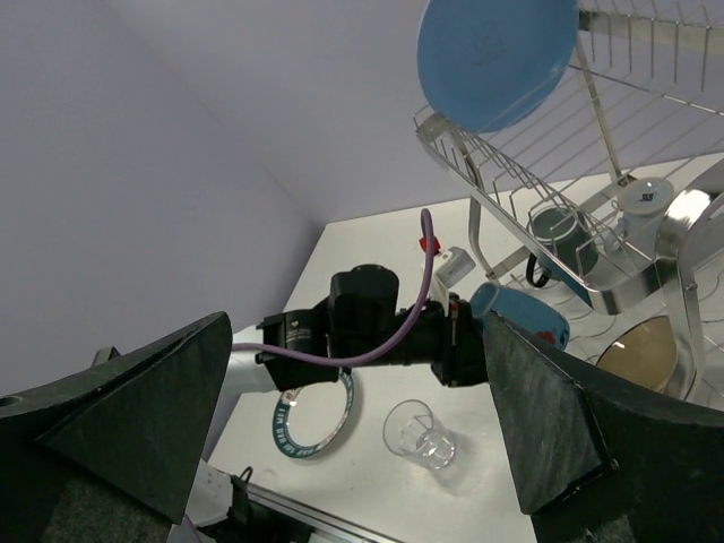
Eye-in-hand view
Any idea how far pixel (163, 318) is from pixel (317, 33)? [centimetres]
66.0
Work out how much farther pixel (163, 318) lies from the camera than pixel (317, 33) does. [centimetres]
13.1
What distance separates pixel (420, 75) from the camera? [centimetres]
49.3
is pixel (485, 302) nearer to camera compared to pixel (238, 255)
Yep.
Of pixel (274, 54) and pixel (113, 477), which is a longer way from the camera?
pixel (274, 54)
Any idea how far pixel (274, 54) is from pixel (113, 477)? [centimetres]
94.7
